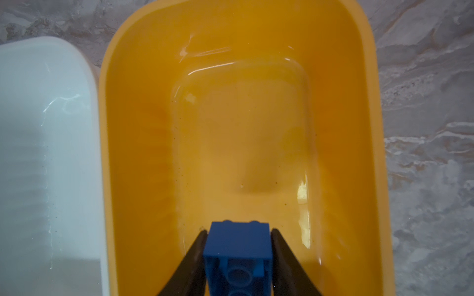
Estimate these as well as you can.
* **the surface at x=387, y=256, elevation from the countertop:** 6.7 cm.
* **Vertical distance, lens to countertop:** 15.9 cm.
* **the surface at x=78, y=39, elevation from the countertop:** 0.0 cm.
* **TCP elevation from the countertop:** 6.6 cm.
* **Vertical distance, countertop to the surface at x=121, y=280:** 6.5 cm.
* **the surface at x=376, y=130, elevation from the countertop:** 6.6 cm.
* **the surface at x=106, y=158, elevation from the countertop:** 6.8 cm.
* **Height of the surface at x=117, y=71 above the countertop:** 6.1 cm.
